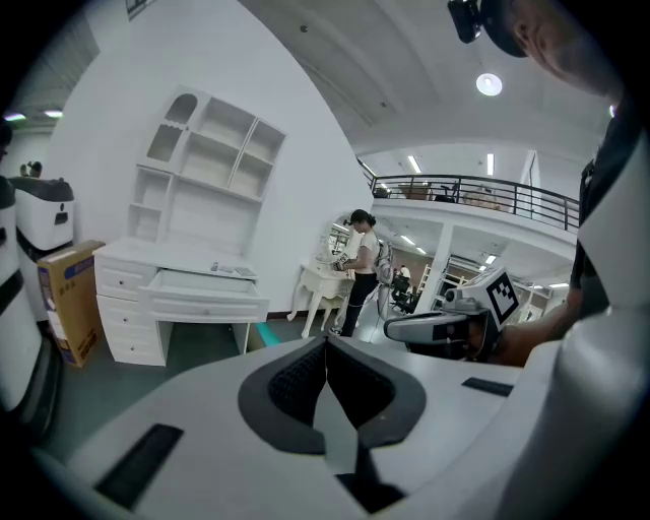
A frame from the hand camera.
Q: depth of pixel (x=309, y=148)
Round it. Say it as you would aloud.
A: One hundred forty-nine centimetres
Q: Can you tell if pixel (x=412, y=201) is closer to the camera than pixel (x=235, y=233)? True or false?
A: False
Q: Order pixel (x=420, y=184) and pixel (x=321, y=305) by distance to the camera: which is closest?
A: Pixel (x=321, y=305)
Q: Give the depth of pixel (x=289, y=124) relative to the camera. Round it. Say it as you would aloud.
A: One hundred twenty-six centimetres
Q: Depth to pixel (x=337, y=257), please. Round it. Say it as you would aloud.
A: Two hundred fourteen centimetres
